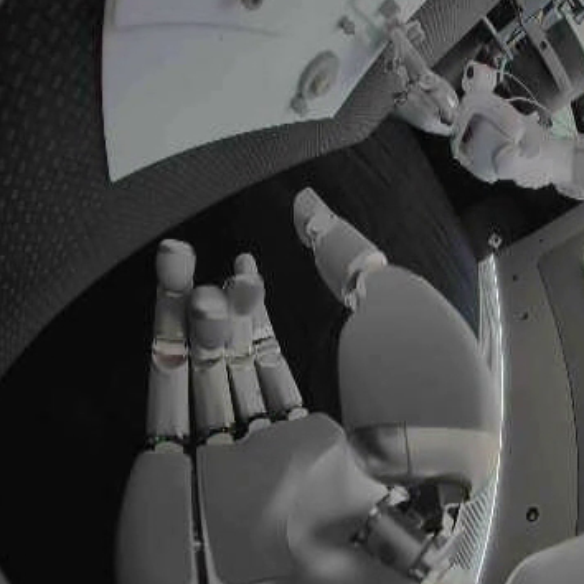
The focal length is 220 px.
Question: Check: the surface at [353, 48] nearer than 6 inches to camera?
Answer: no

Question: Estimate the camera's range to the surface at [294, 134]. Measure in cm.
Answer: around 36.3 centimeters

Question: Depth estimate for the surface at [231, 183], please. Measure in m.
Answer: around 0.344 meters

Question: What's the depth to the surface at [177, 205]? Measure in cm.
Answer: around 26.9 centimeters

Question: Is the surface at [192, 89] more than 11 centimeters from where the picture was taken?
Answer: yes

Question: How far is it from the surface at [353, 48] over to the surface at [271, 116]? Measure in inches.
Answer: around 5.6 inches

